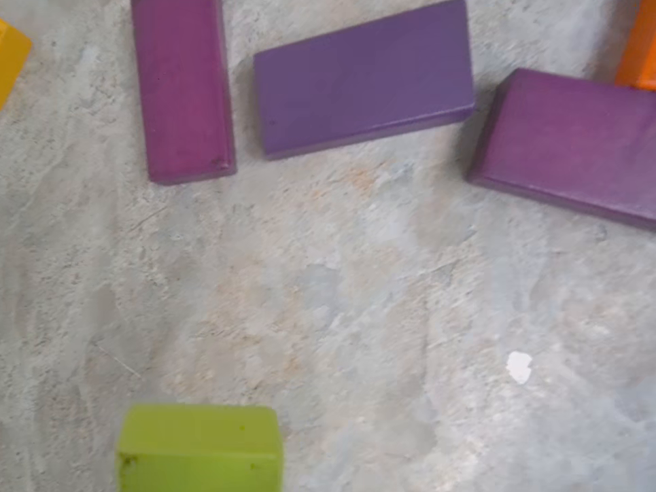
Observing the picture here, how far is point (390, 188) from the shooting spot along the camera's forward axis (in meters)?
0.156

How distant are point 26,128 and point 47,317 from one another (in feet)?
0.226

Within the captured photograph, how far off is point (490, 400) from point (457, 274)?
0.038 m

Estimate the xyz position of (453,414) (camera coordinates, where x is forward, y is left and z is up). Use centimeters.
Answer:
(15.6, -3.7, -5.0)

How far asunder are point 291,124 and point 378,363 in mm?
77

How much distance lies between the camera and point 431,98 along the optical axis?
5.58 inches

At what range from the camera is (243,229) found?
0.510 feet

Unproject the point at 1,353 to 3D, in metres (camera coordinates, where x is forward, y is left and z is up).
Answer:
(0.155, 0.131, -0.040)

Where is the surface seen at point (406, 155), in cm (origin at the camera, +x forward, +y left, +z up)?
(15.6, -2.2, 2.6)

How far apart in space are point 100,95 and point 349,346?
12.1 centimetres

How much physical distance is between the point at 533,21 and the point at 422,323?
0.285 ft

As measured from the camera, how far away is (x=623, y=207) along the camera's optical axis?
5.65 inches

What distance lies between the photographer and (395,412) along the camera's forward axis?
0.512 ft

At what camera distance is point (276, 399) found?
156 millimetres

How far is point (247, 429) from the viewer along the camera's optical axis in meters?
0.076

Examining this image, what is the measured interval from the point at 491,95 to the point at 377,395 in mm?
92

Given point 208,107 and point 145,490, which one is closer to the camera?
point 145,490

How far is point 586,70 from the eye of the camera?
15.6cm

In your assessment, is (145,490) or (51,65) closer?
(145,490)

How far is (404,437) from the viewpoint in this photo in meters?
0.156
